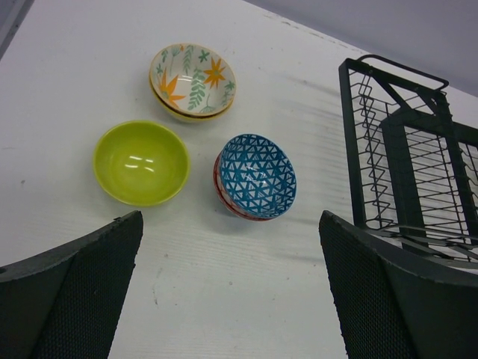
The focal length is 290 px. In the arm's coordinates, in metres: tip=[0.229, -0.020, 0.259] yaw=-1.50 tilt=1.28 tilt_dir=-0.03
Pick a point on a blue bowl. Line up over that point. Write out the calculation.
Blue bowl: pixel (258, 176)
Where the gripper would land: (168, 279)
Offset right in the image ≈ 0.111 m
Offset up in the image ≈ 0.149 m
Image right, in the arm's axes = (cos(yaw), sin(yaw)) = (cos(-1.50), sin(-1.50)) = (0.071, -0.997)
Image up, in the arm's axes = (-sin(yaw), cos(yaw)) = (0.997, 0.071)
Move = offset right × image right + offset up × image up = 0.111 × (0.071, -0.997) + 0.149 × (0.997, 0.071) = (0.156, -0.100) m
Target = tip + move = (0.229, -0.020) + (0.156, -0.100) = (0.385, -0.120) m
Length of the move = √(0.156² + (-0.100)²) = 0.185 m
Lined up already (within 0.02 m)? 0.185 ≥ 0.02, so no
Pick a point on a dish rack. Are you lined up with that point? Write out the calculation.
Dish rack: pixel (404, 188)
Where the gripper would land: (168, 279)
Offset right in the image ≈ 0.373 m
Offset up in the image ≈ 0.157 m
Image right, in the arm's axes = (cos(yaw), sin(yaw)) = (cos(-1.50), sin(-1.50)) = (0.071, -0.997)
Image up, in the arm's axes = (-sin(yaw), cos(yaw)) = (0.997, 0.071)
Move = offset right × image right + offset up × image up = 0.373 × (0.071, -0.997) + 0.157 × (0.997, 0.071) = (0.183, -0.361) m
Target = tip + move = (0.229, -0.020) + (0.183, -0.361) = (0.412, -0.381) m
Length of the move = √(0.183² + (-0.361)²) = 0.405 m
Lined up (within 0.02 m)? 0.405 ≥ 0.02, so no
